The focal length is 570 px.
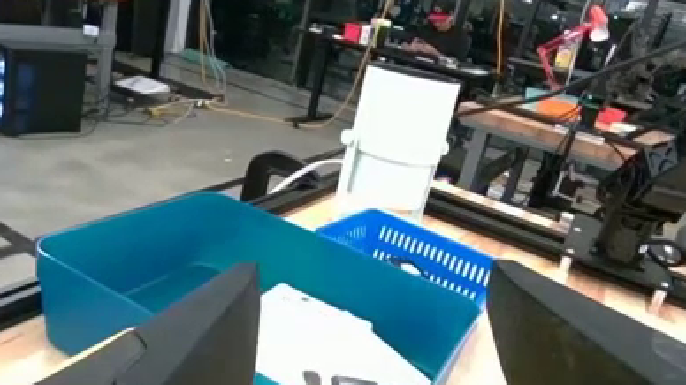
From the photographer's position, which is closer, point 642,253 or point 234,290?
point 234,290

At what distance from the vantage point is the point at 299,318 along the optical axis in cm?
42.7

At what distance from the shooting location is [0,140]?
9.578ft

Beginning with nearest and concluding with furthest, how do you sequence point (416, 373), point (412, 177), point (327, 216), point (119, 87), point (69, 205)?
point (416, 373), point (412, 177), point (327, 216), point (69, 205), point (119, 87)

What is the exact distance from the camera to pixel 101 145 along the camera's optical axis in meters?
3.151

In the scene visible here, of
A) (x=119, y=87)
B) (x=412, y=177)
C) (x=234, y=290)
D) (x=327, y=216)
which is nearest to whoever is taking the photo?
(x=234, y=290)

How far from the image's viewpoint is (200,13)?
461.6cm

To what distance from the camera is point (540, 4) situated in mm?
3801

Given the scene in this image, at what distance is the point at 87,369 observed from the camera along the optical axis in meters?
0.064

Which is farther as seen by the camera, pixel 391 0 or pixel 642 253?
pixel 391 0

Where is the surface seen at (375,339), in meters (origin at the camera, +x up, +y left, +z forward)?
(-0.104, -0.023, 0.406)

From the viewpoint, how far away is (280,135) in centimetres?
411.0

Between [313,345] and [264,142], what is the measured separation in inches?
141.02

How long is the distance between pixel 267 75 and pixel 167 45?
89.9cm

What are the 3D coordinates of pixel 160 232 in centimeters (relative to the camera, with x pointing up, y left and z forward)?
(-3.2, 14.7, 45.5)

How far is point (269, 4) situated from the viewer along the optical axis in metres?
4.527

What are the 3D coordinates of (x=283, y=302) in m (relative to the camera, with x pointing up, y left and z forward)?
(-0.086, 0.047, 0.446)

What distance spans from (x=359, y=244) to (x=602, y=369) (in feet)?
1.683

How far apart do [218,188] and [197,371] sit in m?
2.882

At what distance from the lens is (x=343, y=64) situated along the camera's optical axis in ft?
14.480

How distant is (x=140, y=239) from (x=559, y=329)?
401 mm

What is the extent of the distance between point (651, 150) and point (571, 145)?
1.345m

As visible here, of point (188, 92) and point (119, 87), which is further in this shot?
point (188, 92)
